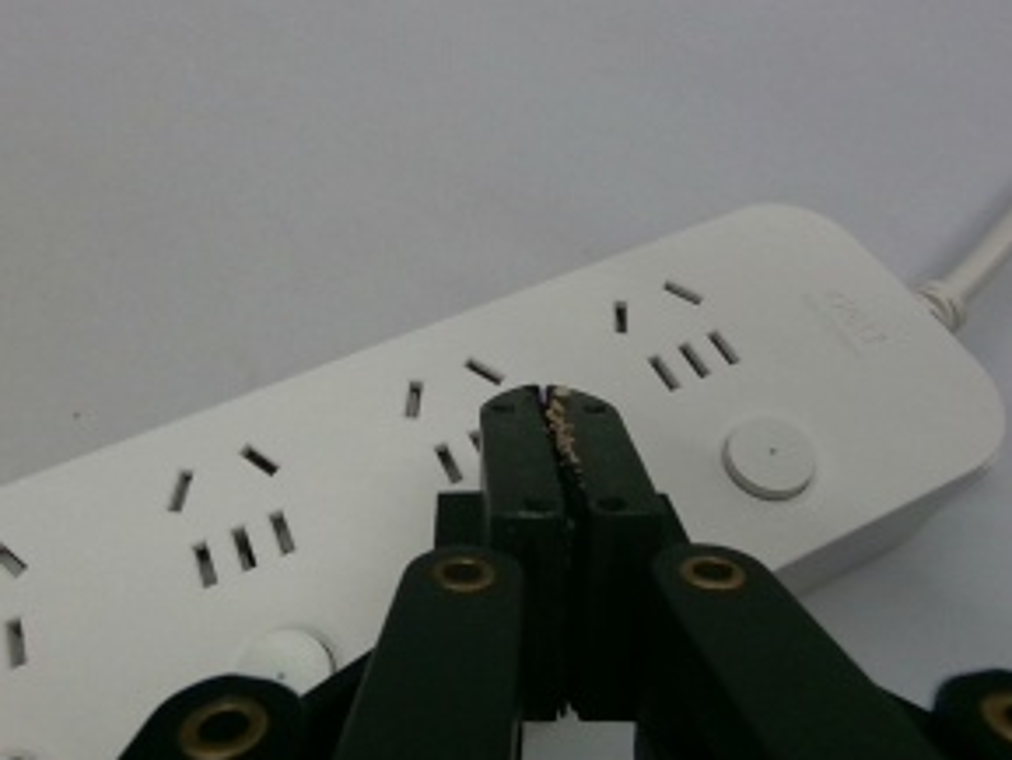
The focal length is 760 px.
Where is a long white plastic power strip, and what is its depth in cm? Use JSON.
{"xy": [404, 513], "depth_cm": 12.0}
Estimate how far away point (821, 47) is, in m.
0.227
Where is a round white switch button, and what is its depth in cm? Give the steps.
Position in the image: (765, 460)
Edges: (739, 428), (801, 489)
Span in the image = √((801 − 739)² + (489 − 428)²) = 87 px
Physical span ≈ 1.4 cm
Depth = focal length × physical span / span in the image = 760 × 1.4 / 87 = 12.2 cm
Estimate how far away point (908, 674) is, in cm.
13.4
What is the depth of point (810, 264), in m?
0.144
